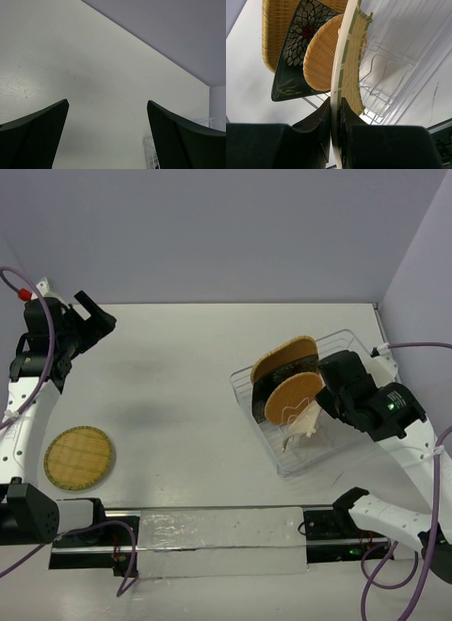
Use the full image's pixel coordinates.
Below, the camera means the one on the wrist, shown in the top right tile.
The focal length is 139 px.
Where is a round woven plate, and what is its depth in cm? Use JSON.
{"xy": [321, 59], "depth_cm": 27.3}
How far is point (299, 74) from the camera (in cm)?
28.4
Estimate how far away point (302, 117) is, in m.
0.505
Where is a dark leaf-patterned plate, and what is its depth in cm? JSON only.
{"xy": [295, 52], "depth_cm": 25.0}
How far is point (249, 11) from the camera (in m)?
0.533
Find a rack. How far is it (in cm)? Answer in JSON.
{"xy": [384, 67], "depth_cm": 35.7}
